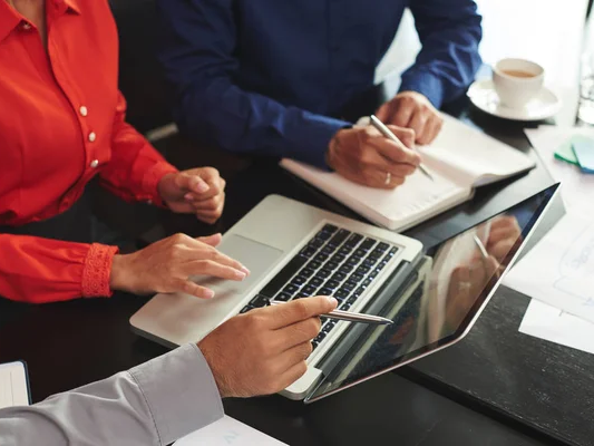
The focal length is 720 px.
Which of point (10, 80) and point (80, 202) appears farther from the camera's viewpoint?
point (80, 202)

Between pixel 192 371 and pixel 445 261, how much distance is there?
41cm

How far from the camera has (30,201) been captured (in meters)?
1.23

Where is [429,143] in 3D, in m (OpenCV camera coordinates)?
(0.24, -0.15, 1.31)

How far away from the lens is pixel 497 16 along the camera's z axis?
255cm

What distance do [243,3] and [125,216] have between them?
2.12ft

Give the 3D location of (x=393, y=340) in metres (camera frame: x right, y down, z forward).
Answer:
(0.12, 0.14, 0.87)

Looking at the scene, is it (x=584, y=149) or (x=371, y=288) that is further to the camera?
(x=584, y=149)

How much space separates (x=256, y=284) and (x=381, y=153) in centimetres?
35

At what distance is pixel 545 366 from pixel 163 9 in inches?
37.1

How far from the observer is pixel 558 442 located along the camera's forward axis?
0.78 m

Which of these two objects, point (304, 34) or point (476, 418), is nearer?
point (476, 418)

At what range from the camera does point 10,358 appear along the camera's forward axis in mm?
909

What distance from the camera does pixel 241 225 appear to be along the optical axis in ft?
3.70

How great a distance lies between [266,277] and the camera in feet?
3.29

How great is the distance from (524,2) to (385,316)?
1.98 meters

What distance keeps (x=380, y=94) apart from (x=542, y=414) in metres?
0.92

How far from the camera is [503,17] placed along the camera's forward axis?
255 centimetres

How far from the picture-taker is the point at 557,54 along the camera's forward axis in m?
2.26

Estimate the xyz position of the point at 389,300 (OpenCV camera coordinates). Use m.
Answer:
(0.12, 0.10, 0.96)

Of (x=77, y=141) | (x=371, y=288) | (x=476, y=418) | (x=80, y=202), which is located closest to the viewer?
(x=476, y=418)

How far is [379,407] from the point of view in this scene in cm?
83

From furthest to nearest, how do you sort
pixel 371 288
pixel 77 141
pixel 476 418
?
pixel 77 141
pixel 371 288
pixel 476 418
